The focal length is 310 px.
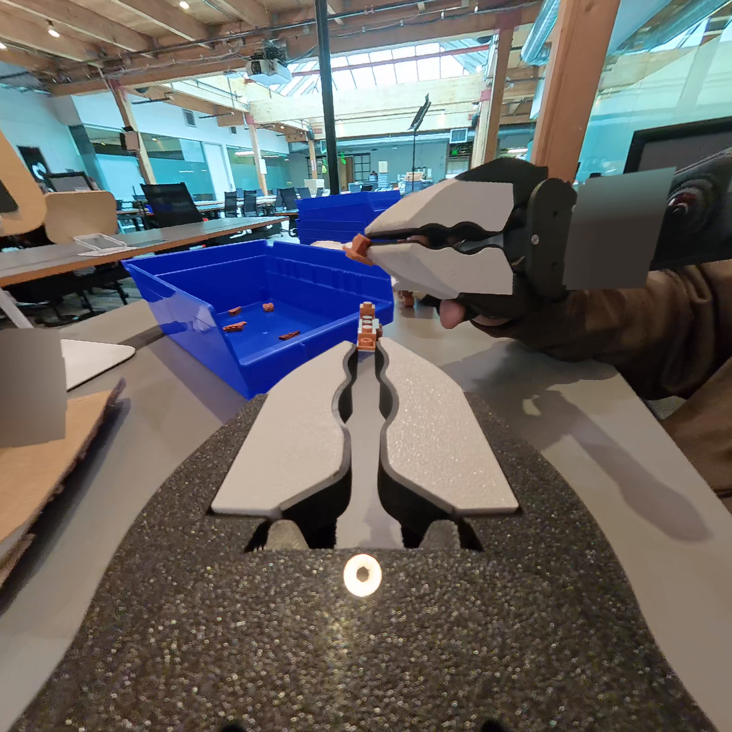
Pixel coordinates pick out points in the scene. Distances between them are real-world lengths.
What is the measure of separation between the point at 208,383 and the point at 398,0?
20.113 feet

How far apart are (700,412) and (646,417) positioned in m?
0.050

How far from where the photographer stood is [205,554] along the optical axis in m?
0.056

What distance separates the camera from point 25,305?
3046 millimetres

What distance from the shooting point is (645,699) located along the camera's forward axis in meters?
0.038

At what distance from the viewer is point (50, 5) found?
12.900ft

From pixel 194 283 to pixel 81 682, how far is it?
507 mm

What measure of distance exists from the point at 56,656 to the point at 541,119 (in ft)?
6.453

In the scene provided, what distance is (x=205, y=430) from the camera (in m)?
0.266

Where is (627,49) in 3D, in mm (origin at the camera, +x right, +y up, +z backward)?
(3130, 3782, -3673)

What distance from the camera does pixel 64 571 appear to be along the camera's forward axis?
16.9cm

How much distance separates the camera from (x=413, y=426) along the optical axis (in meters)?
0.083

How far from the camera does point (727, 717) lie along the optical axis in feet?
0.381

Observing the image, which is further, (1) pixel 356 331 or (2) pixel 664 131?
(2) pixel 664 131

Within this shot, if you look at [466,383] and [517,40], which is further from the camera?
[517,40]

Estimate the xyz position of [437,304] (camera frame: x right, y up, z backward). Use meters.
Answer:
(0.050, 0.043, -0.217)

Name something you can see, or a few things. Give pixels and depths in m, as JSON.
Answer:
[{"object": "desk", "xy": [515, 396], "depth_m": 0.291}, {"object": "small brown brick", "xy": [358, 247], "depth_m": 0.149}, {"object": "blue bin", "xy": [206, 317], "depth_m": 0.253}]

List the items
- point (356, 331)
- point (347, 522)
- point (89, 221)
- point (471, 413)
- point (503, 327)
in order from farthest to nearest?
point (89, 221) > point (356, 331) > point (503, 327) > point (347, 522) > point (471, 413)
